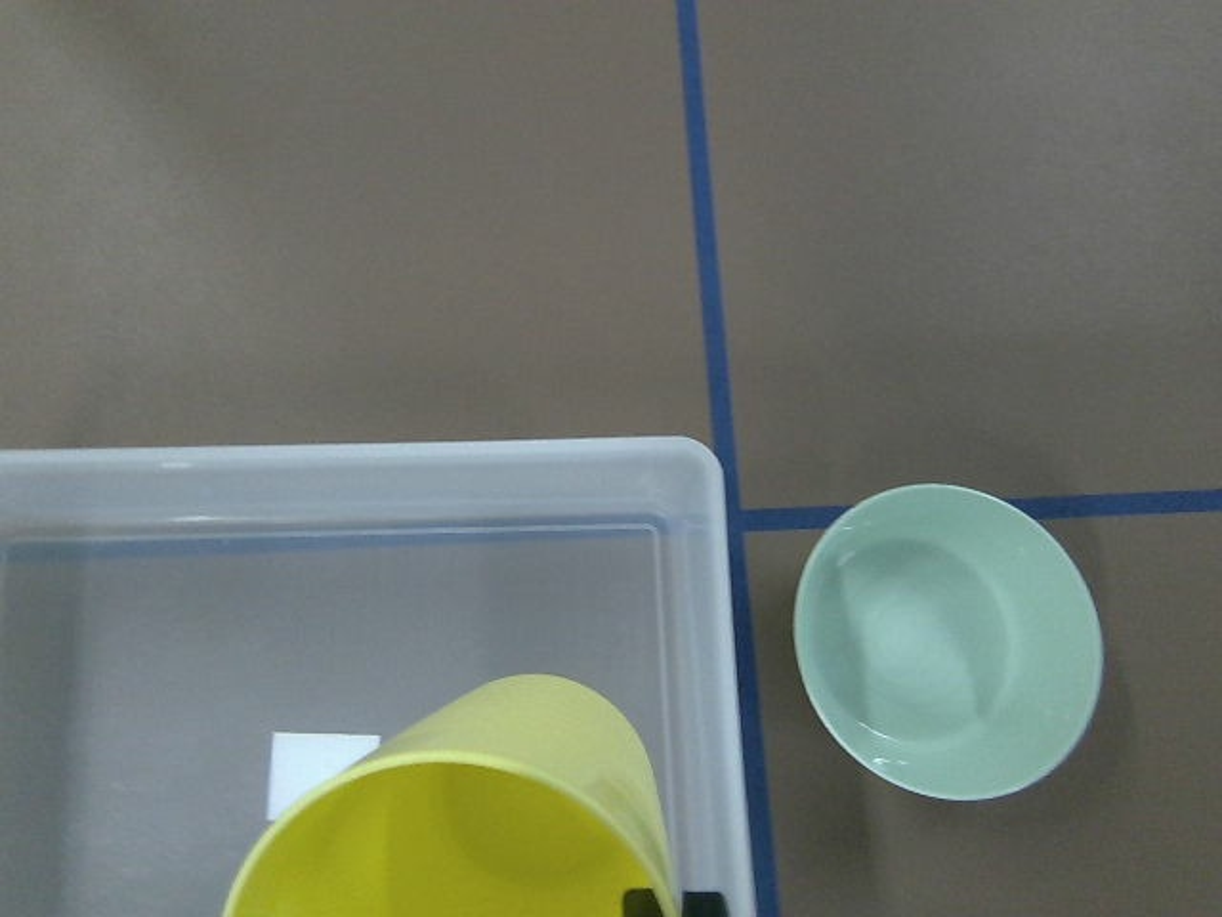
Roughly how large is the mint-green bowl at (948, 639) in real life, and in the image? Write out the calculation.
True span: about 12.1 cm
Edges: (948, 486), (948, 797)
Span in pixels = 797 - 486 = 311 px
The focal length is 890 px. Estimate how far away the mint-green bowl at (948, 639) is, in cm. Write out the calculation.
Distance = focal length * true span / span in pixels = 890 * 12.1 / 311 = 34.6 cm
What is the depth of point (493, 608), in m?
0.372
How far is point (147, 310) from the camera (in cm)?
39.4
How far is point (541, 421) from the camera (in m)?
0.385
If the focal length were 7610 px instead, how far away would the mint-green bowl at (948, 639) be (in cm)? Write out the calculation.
Distance = focal length * true span / span in pixels = 7610 * 12.1 / 311 = 296.1 cm
